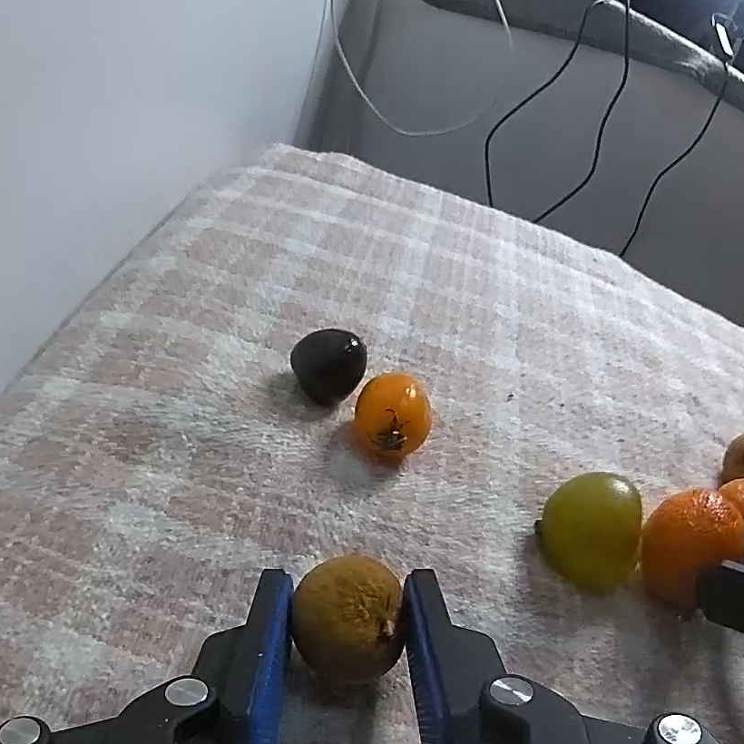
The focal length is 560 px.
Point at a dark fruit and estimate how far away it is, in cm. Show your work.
Position in the image: (331, 361)
Edges: (302, 389), (356, 336)
Size in pixels = √((356 - 302)² + (389 - 336)²) = 76 px
Real size ≈ 2.4 cm
Depth = focal length × real size / size in pixels = 560 × 2.4 / 76 = 17.7 cm
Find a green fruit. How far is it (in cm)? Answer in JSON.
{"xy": [588, 529], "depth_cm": 14.8}
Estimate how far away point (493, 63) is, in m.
0.46
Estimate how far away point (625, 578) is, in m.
0.15
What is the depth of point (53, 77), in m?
0.13
